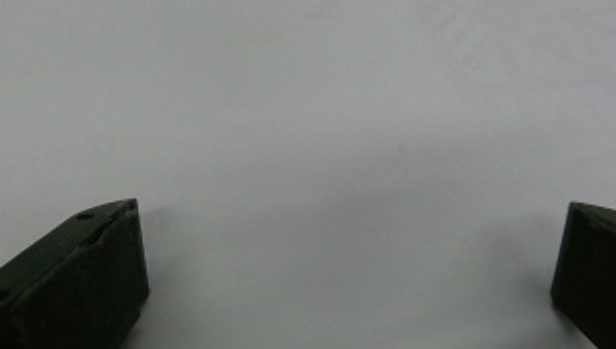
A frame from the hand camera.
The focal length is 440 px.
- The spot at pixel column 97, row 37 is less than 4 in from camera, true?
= no
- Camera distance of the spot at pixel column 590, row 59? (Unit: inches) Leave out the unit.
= 5.4
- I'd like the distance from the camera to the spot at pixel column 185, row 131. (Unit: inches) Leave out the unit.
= 5.0
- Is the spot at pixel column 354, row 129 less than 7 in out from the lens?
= yes
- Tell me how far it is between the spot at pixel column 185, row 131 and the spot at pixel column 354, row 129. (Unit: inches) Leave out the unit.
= 1.9
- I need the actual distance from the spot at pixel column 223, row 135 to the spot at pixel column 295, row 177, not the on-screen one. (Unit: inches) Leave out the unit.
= 1.0
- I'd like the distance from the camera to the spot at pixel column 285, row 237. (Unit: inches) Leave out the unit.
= 4.4
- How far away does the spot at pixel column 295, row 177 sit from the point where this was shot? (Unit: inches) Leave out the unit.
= 4.7
